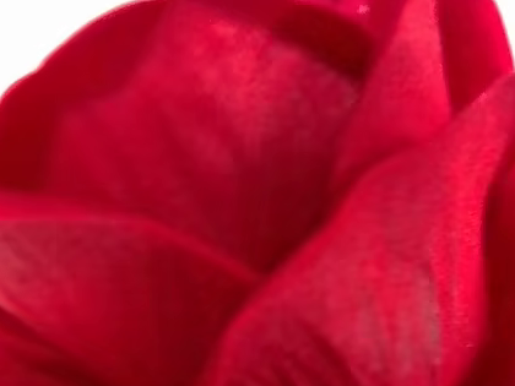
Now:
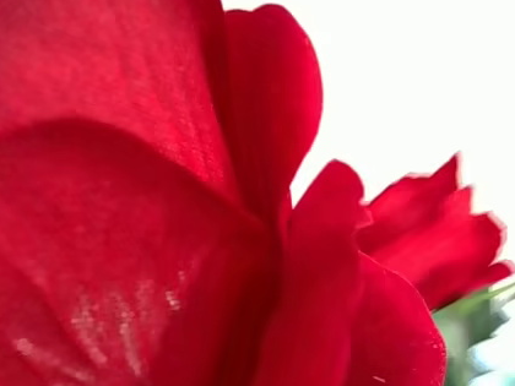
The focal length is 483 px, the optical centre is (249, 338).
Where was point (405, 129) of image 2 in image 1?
out of view
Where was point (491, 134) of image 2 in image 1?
out of view
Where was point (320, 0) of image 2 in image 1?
out of view
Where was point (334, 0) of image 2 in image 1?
out of view
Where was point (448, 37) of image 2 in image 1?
out of view
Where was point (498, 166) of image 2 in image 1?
out of view
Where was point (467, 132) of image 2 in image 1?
out of view
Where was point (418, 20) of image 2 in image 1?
out of view
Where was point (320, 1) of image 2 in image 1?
out of view
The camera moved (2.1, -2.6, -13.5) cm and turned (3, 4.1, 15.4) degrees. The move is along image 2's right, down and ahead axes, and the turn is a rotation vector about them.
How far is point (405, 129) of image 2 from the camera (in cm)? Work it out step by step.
Match in image 1: out of view, so can't triangulate
Depth by eye ≈ 26.6 cm
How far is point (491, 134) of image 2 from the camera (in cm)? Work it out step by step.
Match in image 1: out of view, so can't triangulate
Depth by eye ≈ 28.2 cm
